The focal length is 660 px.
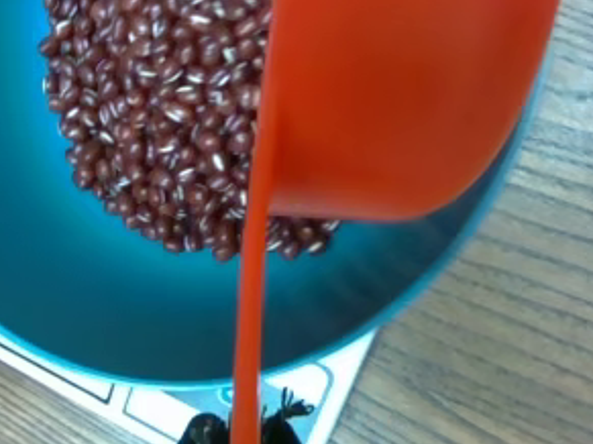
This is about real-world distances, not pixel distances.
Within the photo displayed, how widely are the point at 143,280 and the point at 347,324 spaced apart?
7.3 cm

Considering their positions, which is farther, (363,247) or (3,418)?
(3,418)

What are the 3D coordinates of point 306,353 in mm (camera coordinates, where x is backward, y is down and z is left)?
(-142, 28, -2)

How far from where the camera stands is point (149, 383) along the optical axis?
0.147 meters

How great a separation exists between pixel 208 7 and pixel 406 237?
8.1cm

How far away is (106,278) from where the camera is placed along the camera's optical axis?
188mm

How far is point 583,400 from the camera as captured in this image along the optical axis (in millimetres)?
229

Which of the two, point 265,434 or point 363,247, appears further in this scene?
point 363,247

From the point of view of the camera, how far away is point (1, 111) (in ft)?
0.638

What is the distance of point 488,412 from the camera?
0.774 feet

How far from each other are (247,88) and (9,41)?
0.081 meters

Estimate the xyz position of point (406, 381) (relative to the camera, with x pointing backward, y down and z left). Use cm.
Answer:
(-24.1, 5.7, -3.9)

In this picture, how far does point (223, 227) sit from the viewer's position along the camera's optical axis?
0.194 metres

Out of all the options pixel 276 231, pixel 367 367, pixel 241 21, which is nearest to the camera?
pixel 241 21

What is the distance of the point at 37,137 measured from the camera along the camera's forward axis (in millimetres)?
200

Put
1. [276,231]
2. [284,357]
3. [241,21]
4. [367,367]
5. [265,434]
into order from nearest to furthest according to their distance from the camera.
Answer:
1. [265,434]
2. [284,357]
3. [241,21]
4. [276,231]
5. [367,367]

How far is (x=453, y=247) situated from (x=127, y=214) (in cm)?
10.8

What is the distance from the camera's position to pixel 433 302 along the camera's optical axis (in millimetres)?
236

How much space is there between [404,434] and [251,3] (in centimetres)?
16.0

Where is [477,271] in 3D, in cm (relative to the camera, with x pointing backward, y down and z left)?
(-23.2, 1.7, -6.2)

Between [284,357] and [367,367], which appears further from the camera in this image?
[367,367]

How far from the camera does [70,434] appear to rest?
0.272 metres

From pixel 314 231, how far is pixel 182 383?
65 mm
